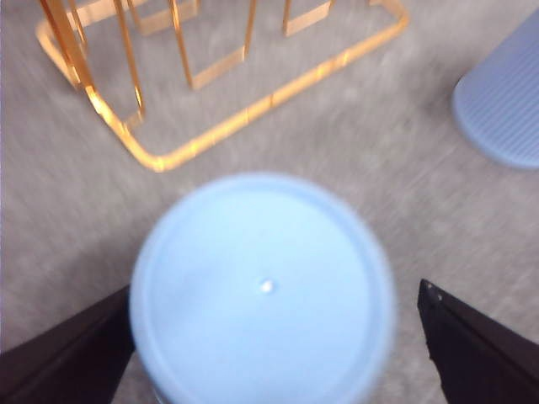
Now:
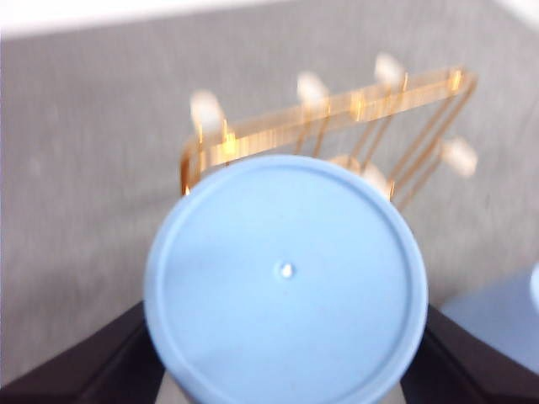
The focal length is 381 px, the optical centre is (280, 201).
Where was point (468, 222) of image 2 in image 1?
out of view
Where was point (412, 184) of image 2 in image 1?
out of view
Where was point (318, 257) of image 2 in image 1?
moved
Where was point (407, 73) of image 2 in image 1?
out of view
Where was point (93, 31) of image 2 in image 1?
out of view
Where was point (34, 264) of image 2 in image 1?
out of view
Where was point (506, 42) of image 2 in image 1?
out of view
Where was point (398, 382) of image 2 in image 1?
on the gripper
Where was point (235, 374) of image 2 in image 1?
moved
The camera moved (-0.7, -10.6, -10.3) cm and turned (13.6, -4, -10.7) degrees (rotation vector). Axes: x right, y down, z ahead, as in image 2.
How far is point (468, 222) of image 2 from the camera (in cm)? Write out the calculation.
Same point in image 1: out of view, so can't triangulate
Depth by eye ≈ 45.2 cm
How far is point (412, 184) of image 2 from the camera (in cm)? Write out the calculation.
Same point in image 1: out of view, so can't triangulate
Depth by eye ≈ 47.4 cm
